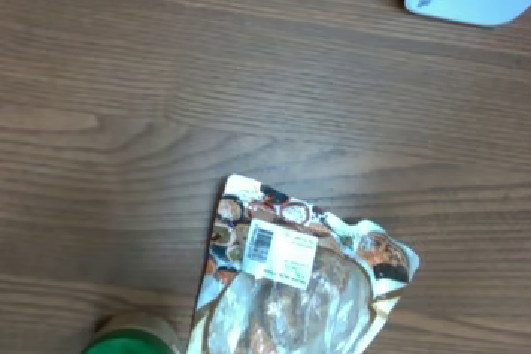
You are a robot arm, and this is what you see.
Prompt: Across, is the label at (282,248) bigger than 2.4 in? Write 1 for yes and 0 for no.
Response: 0

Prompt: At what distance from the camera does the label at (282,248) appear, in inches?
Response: About 13.4 in.

